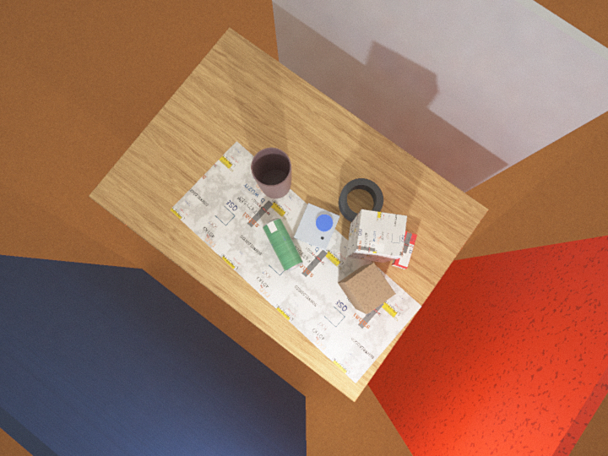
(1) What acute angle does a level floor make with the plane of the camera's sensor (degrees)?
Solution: 8°
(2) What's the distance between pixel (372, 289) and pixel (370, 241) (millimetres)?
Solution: 102mm
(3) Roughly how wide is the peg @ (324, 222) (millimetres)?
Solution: 44mm
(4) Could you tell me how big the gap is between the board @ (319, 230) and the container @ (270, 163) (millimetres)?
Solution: 61mm
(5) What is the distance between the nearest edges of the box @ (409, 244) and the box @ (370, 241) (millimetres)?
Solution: 22mm
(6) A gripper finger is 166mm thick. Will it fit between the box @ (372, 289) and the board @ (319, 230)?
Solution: nope
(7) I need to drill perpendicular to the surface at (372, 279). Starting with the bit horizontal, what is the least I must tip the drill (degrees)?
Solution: 90°
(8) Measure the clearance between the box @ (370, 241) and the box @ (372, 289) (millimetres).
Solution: 18mm
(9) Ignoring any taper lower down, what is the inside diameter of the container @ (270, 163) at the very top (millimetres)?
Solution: 87mm
